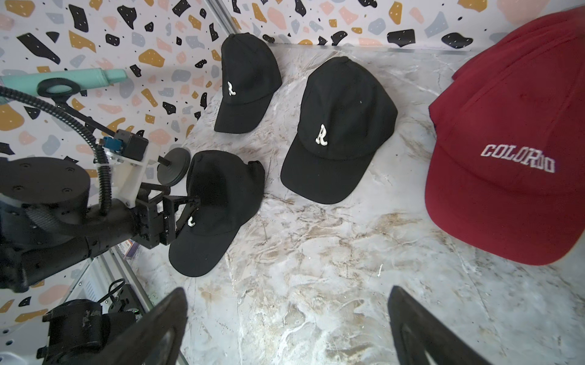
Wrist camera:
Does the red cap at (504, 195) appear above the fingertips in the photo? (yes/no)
yes
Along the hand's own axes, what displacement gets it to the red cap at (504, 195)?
26.6 centimetres to the right, 3.9 centimetres down and 15.8 centimetres forward
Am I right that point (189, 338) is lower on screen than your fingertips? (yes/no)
yes
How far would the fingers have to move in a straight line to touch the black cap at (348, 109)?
around 33.8 centimetres
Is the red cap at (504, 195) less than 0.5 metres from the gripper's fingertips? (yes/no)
yes
